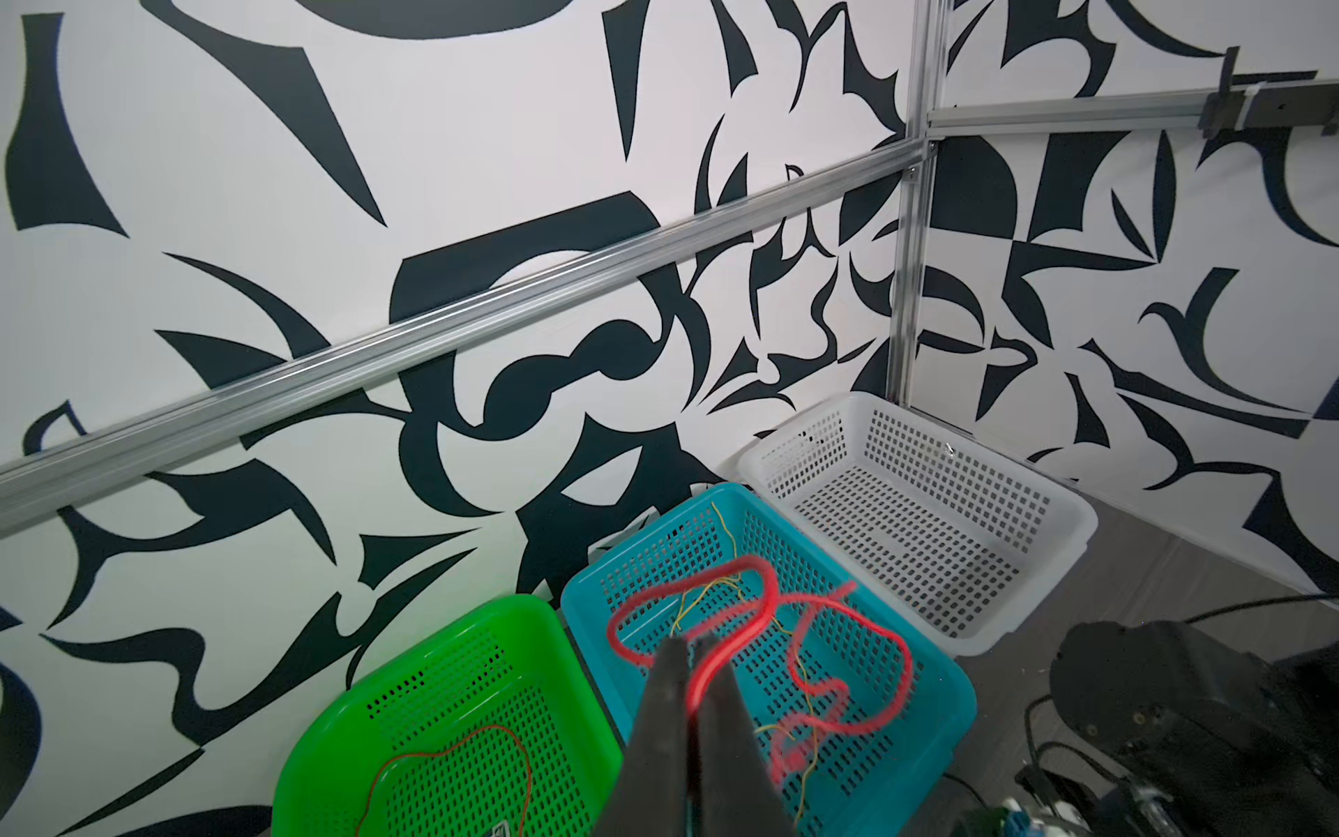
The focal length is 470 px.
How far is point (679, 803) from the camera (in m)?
0.058
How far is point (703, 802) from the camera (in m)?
0.060
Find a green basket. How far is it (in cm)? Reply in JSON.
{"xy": [495, 669], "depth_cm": 54.8}
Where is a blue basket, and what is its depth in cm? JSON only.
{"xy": [862, 768], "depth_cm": 44.2}
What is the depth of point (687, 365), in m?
0.632
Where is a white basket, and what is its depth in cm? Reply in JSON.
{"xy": [950, 527], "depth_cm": 64.7}
